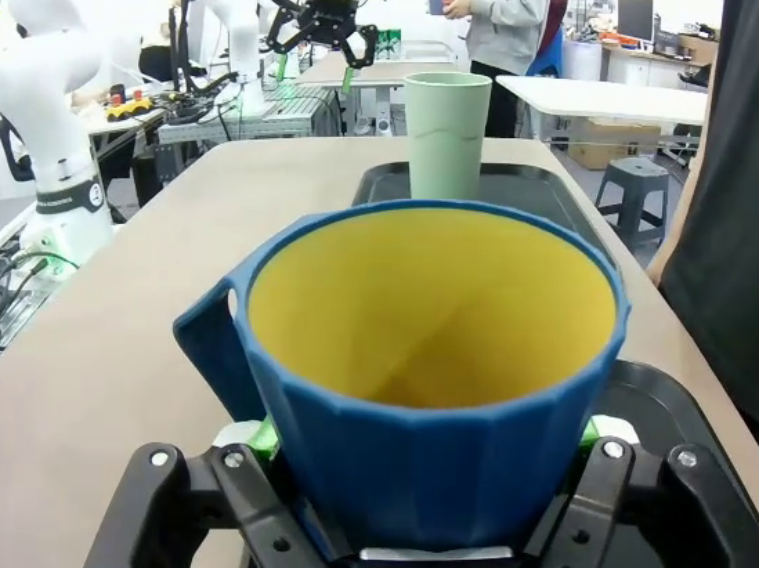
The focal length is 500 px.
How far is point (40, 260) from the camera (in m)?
0.625
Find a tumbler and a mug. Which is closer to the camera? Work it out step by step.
Tumbler: pixel (448, 133), depth ≈ 46.3 cm
Mug: pixel (434, 368), depth ≈ 14.1 cm
Comparison: 14.1 < 46.3
Closer to the camera: mug
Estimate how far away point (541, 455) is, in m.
0.074
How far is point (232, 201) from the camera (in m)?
0.610
